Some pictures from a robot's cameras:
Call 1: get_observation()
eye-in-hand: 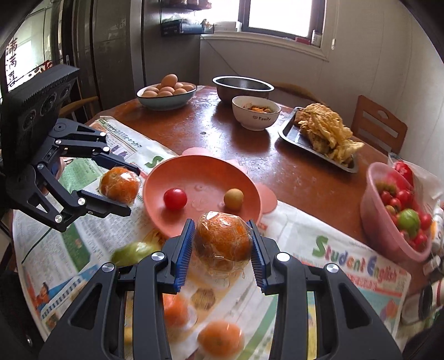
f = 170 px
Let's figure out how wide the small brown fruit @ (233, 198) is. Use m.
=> 0.025 m
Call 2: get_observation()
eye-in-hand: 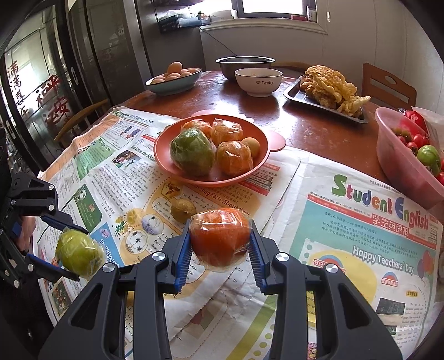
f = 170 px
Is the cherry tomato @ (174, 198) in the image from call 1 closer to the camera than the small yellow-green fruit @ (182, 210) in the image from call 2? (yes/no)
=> no
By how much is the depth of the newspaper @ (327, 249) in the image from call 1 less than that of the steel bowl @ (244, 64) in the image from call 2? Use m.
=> 0.199 m
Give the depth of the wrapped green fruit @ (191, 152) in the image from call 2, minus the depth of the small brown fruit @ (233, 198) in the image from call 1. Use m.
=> -0.043 m
